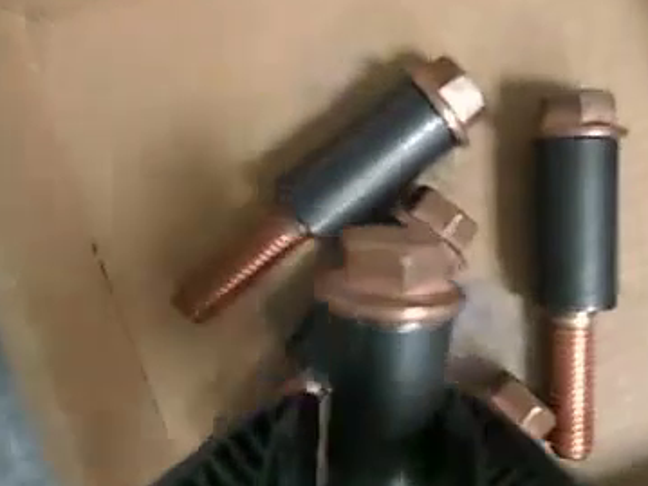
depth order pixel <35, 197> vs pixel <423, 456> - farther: Pixel <35, 197>.
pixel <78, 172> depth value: 19.2 cm.
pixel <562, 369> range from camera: 17.3 cm.
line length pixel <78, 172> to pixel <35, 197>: 2.1 cm.
